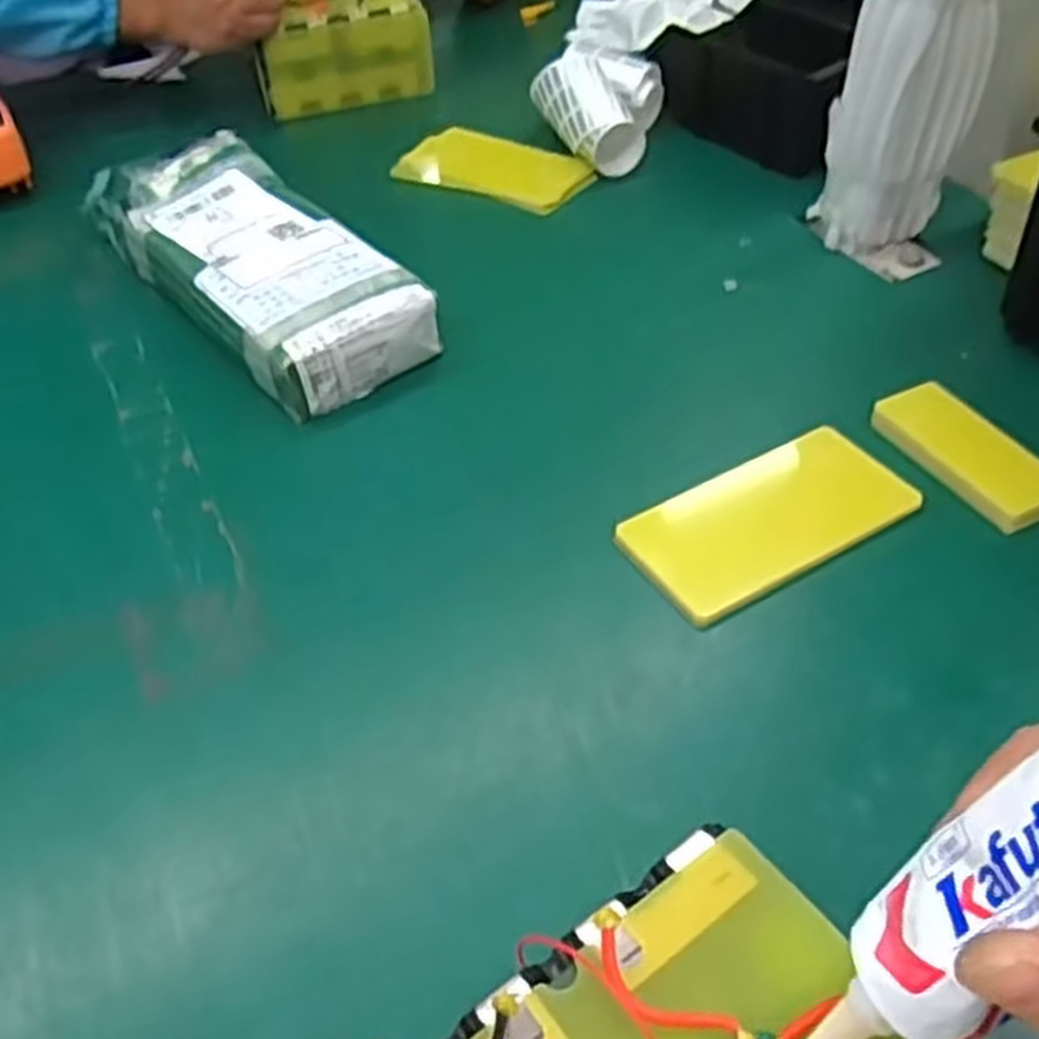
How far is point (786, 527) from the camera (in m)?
0.48
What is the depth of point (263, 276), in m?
0.63
